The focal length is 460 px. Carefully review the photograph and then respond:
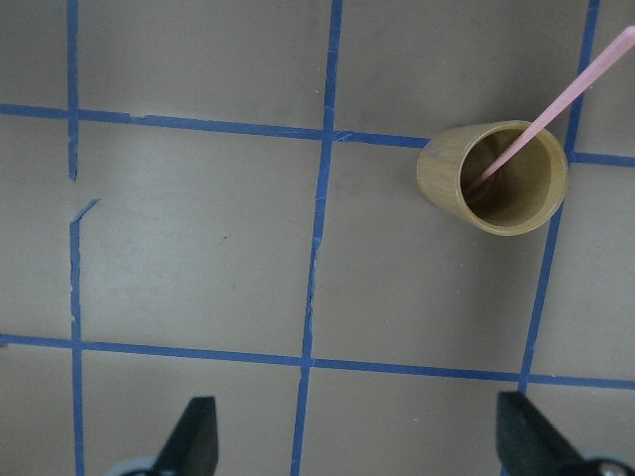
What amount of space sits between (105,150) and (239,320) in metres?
0.216

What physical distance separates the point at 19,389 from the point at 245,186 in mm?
336

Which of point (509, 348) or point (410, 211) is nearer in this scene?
point (410, 211)

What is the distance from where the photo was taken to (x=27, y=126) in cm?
44.3

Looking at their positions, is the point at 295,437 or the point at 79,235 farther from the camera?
the point at 295,437

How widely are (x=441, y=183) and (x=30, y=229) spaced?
1.319 ft

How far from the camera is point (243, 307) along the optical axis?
48.3 cm

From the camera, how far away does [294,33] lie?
427 millimetres

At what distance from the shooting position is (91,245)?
18.43 inches

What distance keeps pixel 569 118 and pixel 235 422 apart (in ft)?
1.533

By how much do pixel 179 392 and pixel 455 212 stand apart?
349 mm

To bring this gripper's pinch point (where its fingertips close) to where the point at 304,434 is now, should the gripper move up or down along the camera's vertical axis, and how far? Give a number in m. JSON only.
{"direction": "down", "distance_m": 0.162}

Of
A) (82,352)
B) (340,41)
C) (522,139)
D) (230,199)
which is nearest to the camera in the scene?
(522,139)

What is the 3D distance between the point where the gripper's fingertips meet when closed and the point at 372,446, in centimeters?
40.1

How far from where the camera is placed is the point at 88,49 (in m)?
0.429

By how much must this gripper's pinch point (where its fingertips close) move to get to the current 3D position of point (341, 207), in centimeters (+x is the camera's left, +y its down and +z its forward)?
(-1.0, -8.8, 30.1)

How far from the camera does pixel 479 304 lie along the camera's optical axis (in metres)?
0.483

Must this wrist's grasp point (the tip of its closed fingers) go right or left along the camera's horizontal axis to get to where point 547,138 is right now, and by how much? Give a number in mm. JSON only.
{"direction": "right", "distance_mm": 148}

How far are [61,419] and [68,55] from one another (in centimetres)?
38.5

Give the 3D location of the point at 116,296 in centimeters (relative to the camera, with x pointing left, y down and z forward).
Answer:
(21.1, 6.0, 47.9)

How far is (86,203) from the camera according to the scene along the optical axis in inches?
18.09

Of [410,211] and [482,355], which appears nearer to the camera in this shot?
[410,211]

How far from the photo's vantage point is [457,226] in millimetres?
466

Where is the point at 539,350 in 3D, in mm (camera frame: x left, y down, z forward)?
(-236, 121, 495)

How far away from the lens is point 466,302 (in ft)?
1.584

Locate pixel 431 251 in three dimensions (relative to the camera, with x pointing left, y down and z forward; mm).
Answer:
(-114, 14, 471)

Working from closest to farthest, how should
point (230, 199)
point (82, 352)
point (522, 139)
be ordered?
point (522, 139) < point (230, 199) < point (82, 352)
